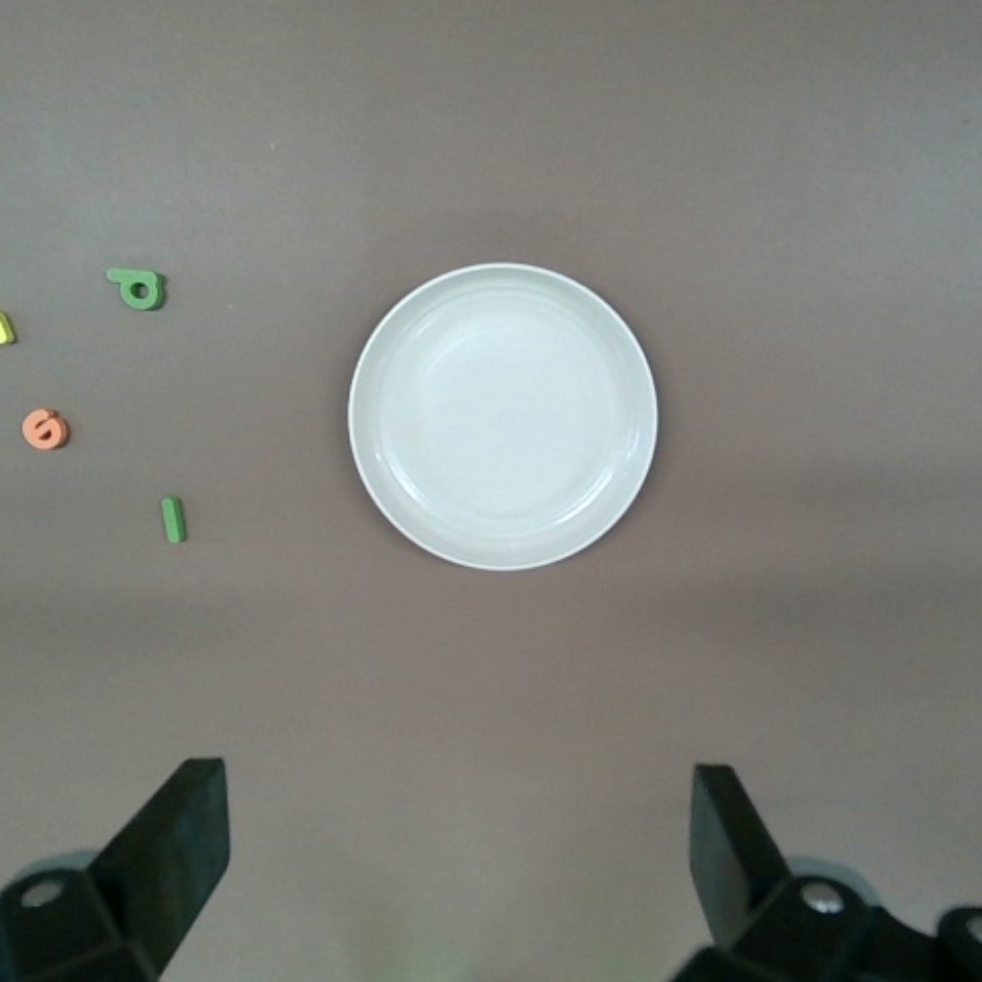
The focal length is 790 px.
fingertip distance (the beige plate at x=504, y=414) (cm) = 38
